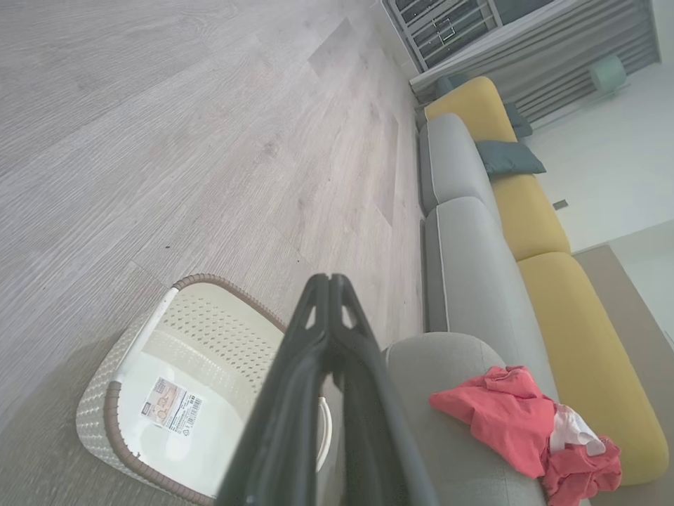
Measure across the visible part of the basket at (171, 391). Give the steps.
Actual size ≈ 23.4 cm
Endpoints: (135, 478), (220, 278)
Apparent size = √((220 − 135)² + (478 − 278)²) = 217 px
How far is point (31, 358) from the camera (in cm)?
38.5
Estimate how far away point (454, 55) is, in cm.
365.7
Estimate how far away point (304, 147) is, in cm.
113.6
